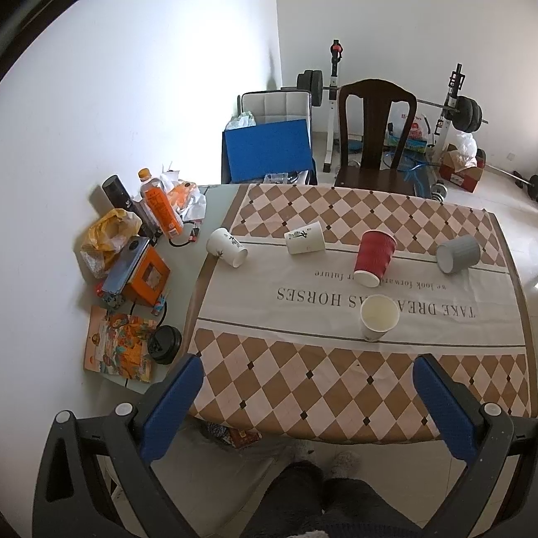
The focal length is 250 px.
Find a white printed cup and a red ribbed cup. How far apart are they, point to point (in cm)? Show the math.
White printed cup: pixel (305, 243), depth ≈ 59.4 cm
Red ribbed cup: pixel (373, 257), depth ≈ 54.3 cm
Offset in the image plane ≈ 15.4 cm
Depth offset = 59.4 − 54.3 = 5.1 cm
Total distance = √(offset in the image plane² + depth offset²) = √(15.4² + 5.1²) = 16.2 cm
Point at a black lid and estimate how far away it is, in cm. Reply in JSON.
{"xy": [164, 344], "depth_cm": 47.6}
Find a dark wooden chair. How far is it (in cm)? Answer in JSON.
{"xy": [373, 136], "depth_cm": 120.1}
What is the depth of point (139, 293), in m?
0.50
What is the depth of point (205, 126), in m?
0.91
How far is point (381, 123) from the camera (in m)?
1.14
